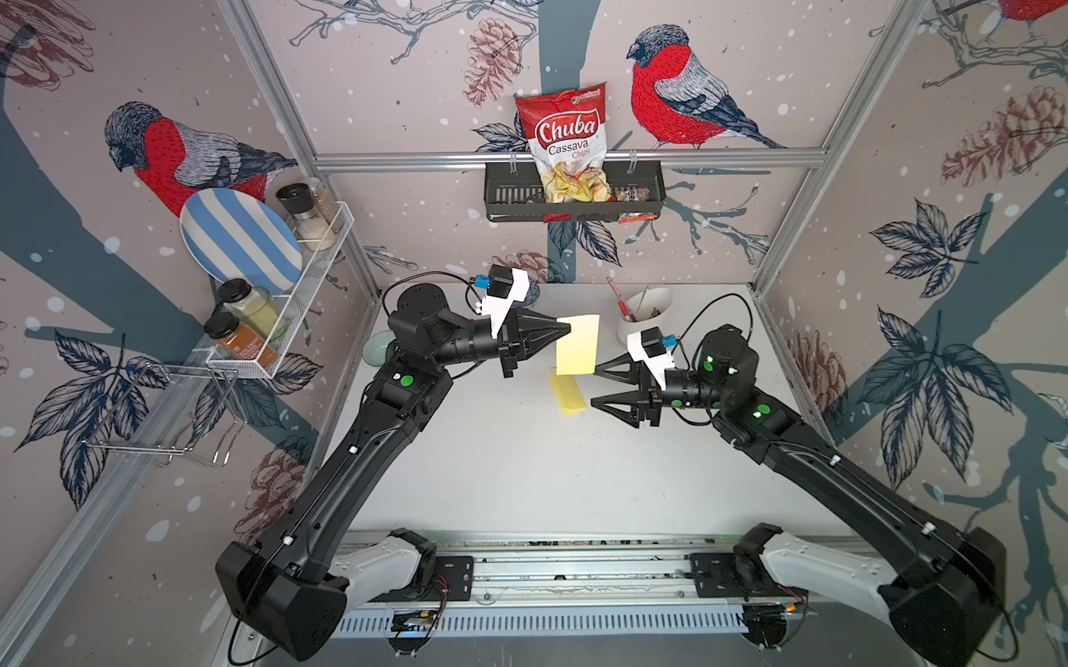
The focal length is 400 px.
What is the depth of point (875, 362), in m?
0.85
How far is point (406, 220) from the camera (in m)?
1.11
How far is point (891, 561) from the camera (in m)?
0.43
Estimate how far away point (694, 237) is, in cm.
118.5
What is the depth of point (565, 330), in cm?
57.0
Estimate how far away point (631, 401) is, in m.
0.57
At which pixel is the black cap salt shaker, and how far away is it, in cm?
(317, 237), 84.7 cm
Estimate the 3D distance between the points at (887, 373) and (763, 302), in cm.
47.4
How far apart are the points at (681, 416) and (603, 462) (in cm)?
30.5
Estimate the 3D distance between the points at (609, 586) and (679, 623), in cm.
12.9
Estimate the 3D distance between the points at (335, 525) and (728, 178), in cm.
109.4
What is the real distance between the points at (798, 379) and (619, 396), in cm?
75.5
